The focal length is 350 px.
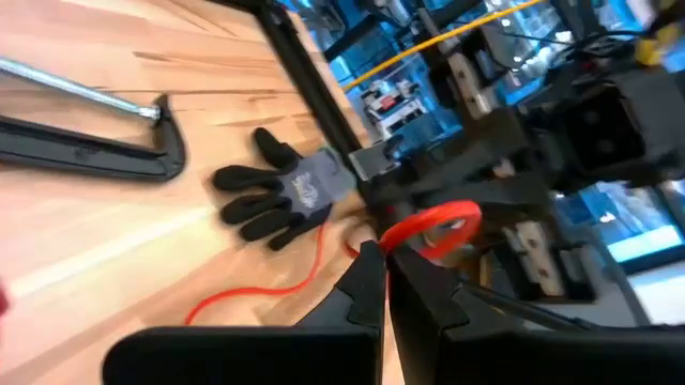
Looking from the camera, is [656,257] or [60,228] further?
[656,257]

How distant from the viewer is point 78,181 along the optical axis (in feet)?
0.80

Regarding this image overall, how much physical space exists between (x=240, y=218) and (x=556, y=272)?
0.26 metres

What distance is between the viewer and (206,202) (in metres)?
0.32

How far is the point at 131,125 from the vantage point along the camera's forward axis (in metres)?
0.29

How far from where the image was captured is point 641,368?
34 mm

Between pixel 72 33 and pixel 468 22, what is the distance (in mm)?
897

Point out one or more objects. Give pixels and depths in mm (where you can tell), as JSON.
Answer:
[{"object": "dark glove", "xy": [279, 195], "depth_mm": 383}, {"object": "red wire", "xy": [423, 227]}]

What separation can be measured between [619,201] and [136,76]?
372.2cm

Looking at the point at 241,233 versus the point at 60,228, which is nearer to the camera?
the point at 60,228

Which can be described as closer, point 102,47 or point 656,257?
point 102,47

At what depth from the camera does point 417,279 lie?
7.6cm

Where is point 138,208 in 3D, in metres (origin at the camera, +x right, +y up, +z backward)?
(-0.162, -0.009, -0.269)

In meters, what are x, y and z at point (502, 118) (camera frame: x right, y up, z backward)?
(0.094, 0.047, -0.206)

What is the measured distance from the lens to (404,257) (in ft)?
0.29

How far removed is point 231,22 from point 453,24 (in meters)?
0.65

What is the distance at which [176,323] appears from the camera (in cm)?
25.3

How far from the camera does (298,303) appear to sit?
1.176 ft
